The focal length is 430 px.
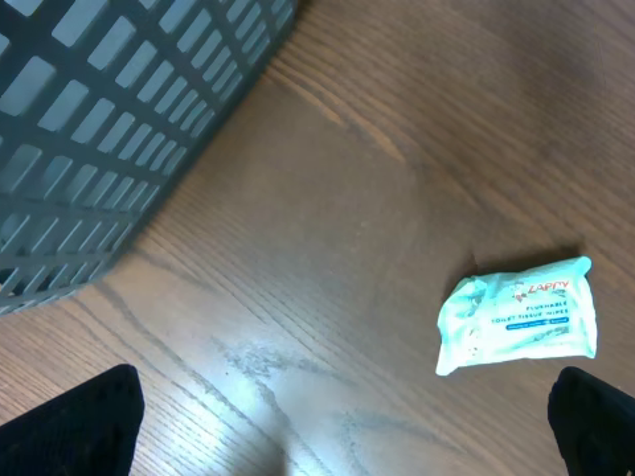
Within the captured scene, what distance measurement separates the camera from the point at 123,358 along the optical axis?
1.268 feet

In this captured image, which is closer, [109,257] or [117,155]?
[117,155]

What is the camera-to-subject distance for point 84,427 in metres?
0.08

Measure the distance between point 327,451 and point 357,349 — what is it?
0.296 feet

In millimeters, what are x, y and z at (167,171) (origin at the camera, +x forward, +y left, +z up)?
(338, 115, 51)

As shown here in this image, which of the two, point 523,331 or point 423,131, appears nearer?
point 523,331

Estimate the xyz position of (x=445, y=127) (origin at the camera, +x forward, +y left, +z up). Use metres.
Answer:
(0.366, -0.111, 0.096)

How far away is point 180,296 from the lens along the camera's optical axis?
384 millimetres

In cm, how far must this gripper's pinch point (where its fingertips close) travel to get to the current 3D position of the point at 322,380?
28.5

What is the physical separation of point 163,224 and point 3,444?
0.34 metres

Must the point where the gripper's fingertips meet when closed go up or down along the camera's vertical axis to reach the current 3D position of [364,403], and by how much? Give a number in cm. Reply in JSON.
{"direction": "down", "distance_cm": 10.7}

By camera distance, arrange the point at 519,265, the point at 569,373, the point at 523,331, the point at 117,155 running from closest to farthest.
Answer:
1. the point at 569,373
2. the point at 117,155
3. the point at 523,331
4. the point at 519,265

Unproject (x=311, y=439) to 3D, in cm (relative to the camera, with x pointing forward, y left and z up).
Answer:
(36.5, 0.5, -17.2)

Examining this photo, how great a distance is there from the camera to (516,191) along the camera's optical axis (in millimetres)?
357

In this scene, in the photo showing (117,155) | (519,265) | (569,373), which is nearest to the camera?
(569,373)

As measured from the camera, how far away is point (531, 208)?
0.35m

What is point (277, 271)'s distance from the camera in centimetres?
37.5

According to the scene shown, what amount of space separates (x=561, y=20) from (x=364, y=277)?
0.28m

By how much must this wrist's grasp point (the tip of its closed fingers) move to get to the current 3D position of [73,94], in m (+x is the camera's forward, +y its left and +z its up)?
(0.104, 0.114, 0.098)

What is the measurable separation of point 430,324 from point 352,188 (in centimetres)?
13.4

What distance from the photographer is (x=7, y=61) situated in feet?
0.53

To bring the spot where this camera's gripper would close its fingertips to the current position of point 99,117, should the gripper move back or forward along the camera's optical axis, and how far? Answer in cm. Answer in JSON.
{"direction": "forward", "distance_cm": 12.9}

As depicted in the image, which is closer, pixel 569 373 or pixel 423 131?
pixel 569 373

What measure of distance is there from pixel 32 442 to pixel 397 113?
1.157 ft

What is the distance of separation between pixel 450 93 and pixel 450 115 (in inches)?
0.79

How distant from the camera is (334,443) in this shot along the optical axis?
0.36 metres

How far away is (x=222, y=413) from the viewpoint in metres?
0.38
